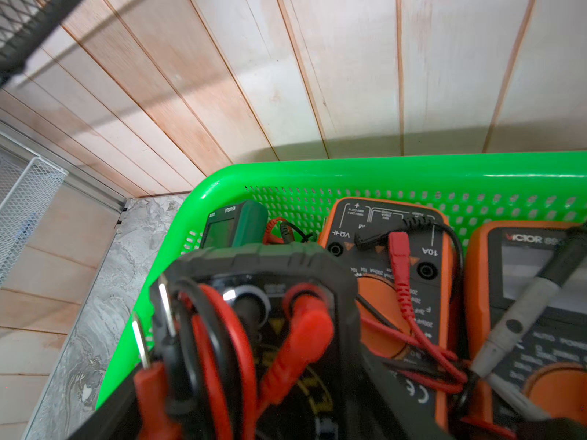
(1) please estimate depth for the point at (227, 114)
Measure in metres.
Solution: 0.29 metres.
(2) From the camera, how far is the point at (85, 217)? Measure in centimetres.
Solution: 44 centimetres.
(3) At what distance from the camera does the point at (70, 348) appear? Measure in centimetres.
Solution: 38 centimetres.
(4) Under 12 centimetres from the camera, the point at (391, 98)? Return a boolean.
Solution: False
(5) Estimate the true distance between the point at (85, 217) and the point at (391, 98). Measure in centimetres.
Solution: 55 centimetres.
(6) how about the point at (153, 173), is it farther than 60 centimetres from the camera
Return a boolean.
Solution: False
